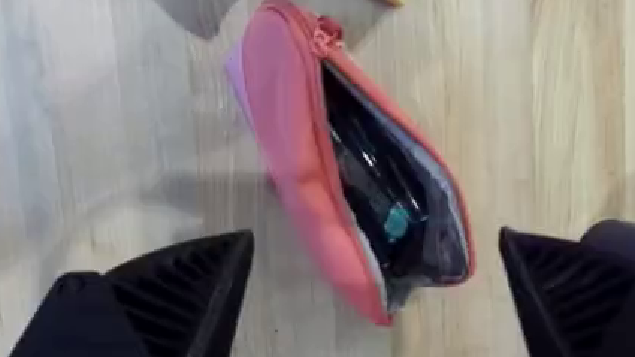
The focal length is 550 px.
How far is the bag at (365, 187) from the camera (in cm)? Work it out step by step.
True span ≈ 22.2 cm
Edge pixels: (261, 7), (423, 286)
Span in the image = √((423 - 261)² + (286 - 7)²) = 323 px
Distance = focal length · true span / span in the image = 550 · 22.2 / 323 = 37.8 cm
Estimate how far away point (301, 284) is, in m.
0.423
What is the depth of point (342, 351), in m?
0.437
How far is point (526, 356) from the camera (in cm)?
48.2
